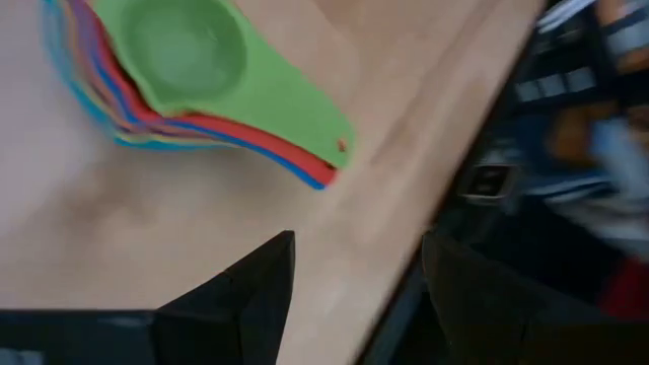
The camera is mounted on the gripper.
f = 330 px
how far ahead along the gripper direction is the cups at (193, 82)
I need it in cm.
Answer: That'd be 6 cm.
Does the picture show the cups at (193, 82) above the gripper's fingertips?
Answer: Yes.
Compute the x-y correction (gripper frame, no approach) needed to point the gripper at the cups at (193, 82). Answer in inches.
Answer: To center the cups at (193, 82) on the tool axis, the gripper moves 3 in left and 2 in up.
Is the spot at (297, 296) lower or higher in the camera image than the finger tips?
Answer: The spot at (297, 296) is lower in the camera image.
